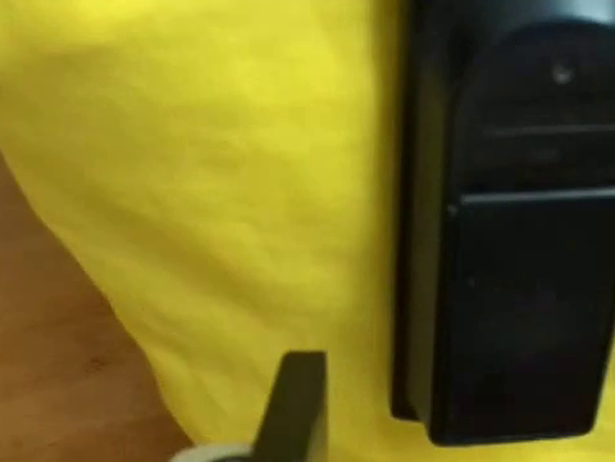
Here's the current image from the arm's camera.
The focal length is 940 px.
[INFO] camera depth of the yellow pillow at [188, 103]: 6.6 in.
[INFO] camera depth of the black remote at [547, 295]: 6.9 in.
[INFO] camera depth of the surface at [309, 395]: 5.4 in.
[INFO] camera depth of the surface at [130, 317]: 9.9 in.
[INFO] camera depth of the surface at [133, 189]: 7.4 in.
[INFO] camera depth of the surface at [483, 408]: 7.8 in.
[INFO] the surface at [528, 104] depth from viewpoint: 5.8 in.
[INFO] far object the surface at [440, 114] vs the surface at [356, 354]: The surface at [356, 354].
